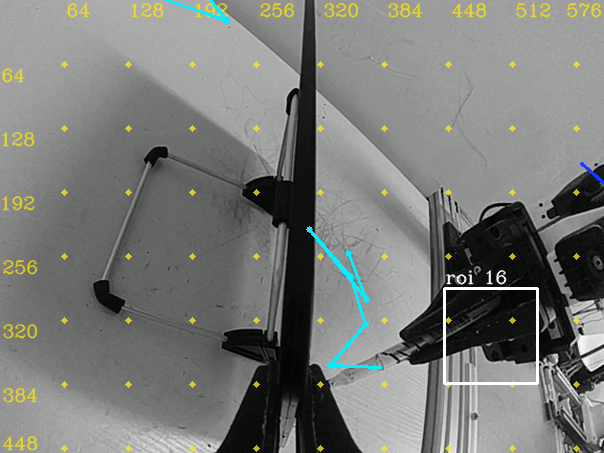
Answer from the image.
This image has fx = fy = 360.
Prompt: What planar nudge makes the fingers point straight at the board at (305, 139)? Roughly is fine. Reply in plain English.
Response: The alignment correction needed for the board at (305, 139) in the end effector's frame is 3 mm to the right and 58 mm up.

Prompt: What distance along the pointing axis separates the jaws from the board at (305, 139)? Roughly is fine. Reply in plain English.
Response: For the fingertips to be even with the board at (305, 139), the arm must advance 34 mm.

